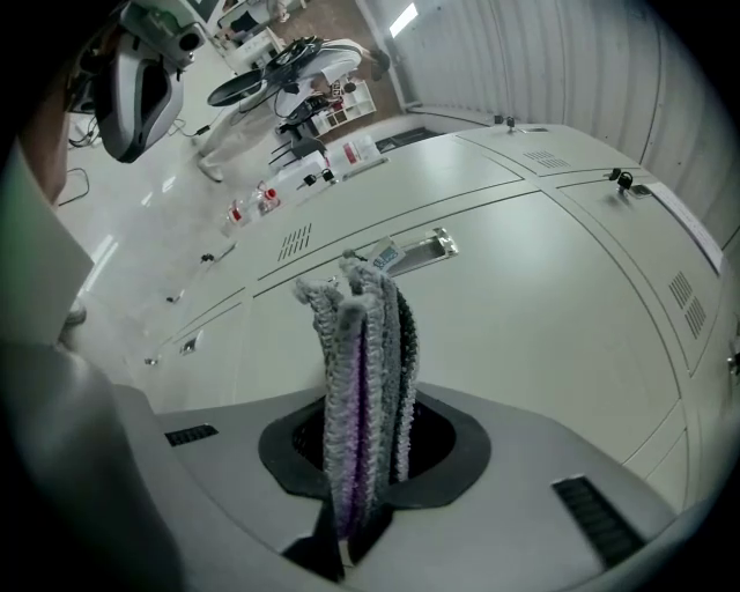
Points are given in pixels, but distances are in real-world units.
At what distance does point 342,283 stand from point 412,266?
2.83 inches

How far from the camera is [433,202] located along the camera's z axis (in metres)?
0.196

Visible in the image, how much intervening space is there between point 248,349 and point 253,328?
0.028 meters

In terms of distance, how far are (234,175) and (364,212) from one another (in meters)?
2.110

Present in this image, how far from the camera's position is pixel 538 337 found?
0.297 ft

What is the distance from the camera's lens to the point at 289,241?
27.6 cm

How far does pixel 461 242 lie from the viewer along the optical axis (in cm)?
15.2

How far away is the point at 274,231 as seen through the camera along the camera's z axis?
33.0 cm

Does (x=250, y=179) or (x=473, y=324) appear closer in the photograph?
(x=473, y=324)

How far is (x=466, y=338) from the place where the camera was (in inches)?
4.32

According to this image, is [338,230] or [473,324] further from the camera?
[338,230]

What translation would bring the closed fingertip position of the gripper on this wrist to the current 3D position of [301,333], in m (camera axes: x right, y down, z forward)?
(-0.068, -0.015, 0.056)

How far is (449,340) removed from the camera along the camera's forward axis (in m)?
0.113

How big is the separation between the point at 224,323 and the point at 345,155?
1.620 metres

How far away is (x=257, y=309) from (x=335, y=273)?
0.129 metres

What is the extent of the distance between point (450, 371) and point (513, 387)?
0.042m

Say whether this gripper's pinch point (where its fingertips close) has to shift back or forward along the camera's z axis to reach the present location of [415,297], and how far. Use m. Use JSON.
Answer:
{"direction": "forward", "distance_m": 0.033}

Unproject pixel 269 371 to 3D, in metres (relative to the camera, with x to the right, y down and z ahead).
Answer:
(-0.108, 0.078, 0.152)

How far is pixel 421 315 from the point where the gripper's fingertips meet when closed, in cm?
6.0

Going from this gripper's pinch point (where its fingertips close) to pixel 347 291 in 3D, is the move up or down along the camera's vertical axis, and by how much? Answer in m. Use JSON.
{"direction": "up", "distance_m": 0.056}

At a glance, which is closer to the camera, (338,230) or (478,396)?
(478,396)

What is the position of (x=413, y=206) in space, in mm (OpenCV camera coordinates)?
(46, -112, 204)

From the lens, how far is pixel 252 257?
1.017ft

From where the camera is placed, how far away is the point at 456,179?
0.681ft

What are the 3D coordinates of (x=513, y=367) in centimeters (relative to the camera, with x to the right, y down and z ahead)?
(8.6, 4.6, 8.9)

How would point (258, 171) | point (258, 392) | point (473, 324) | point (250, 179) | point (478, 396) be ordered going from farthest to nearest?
point (258, 171) > point (250, 179) > point (258, 392) > point (473, 324) > point (478, 396)

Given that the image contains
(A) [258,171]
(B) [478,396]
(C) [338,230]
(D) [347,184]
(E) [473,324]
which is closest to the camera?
(B) [478,396]
